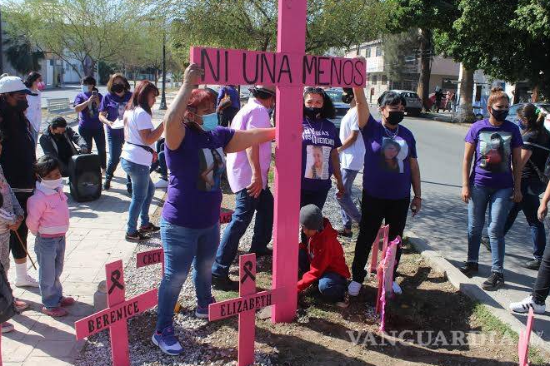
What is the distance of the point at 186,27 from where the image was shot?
34.0ft

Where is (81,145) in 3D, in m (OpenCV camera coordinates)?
(-3.06, -0.59, 7.82)

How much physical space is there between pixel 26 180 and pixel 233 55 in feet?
7.26

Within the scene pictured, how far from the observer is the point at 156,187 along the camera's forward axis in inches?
331

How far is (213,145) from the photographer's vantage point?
3.19 m

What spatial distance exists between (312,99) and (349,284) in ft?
5.44

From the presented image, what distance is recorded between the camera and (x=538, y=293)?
4073 millimetres

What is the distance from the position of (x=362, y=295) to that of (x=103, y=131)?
6063 millimetres

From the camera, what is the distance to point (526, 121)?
17.8ft

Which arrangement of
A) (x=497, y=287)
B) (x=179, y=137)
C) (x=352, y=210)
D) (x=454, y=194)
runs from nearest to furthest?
(x=179, y=137) < (x=497, y=287) < (x=352, y=210) < (x=454, y=194)

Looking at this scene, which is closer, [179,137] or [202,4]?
[179,137]

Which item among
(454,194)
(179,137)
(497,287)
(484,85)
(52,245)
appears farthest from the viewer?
(484,85)

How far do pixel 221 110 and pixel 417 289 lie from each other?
4795mm

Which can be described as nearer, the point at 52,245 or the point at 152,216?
the point at 52,245

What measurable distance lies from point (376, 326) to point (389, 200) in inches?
40.0

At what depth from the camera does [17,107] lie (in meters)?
4.12

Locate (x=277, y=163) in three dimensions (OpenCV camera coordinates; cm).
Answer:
(2, -14, 350)

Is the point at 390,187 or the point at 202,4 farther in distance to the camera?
the point at 202,4

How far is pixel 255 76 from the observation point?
3265 mm

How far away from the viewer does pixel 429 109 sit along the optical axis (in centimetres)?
3208

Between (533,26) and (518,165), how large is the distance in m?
12.0

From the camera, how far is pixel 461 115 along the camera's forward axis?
2474cm

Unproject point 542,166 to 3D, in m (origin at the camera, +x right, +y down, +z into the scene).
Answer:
(2.88, -0.18, 5.34)
